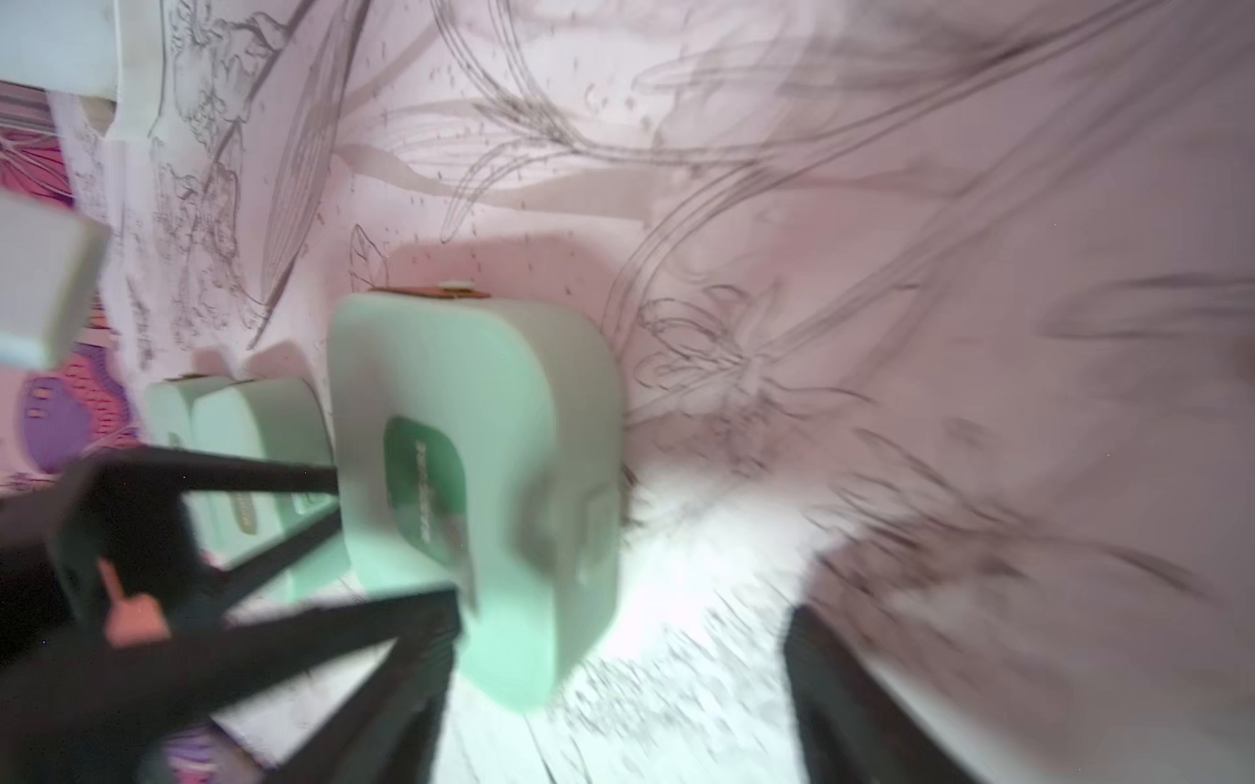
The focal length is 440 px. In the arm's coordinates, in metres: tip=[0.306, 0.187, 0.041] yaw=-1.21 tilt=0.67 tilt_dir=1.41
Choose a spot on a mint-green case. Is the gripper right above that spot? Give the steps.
Mint-green case: pixel (477, 390)
Spot straight below the gripper: (679, 573)
Gap right in the picture ≈ -0.040 m
Gap up in the picture ≈ 0.046 m
Picture right, in the arm's axes = (cos(yaw), sin(yaw)) = (cos(-1.21), sin(-1.21)) = (0.353, -0.936)
Picture up, in the arm's axes = (-sin(yaw), cos(yaw)) = (0.936, 0.353)
Move = gap right * picture right + gap up * picture up = -0.040 * (0.353, -0.936) + 0.046 * (0.936, 0.353) = (0.029, 0.054) m
Goal = tip + move = (0.306, 0.187) + (0.029, 0.054) = (0.335, 0.241) m
Length of the move = sqrt(0.029^2 + 0.054^2) = 0.061 m
Lined up (within 0.02 m)? 0.061 >= 0.02, so no
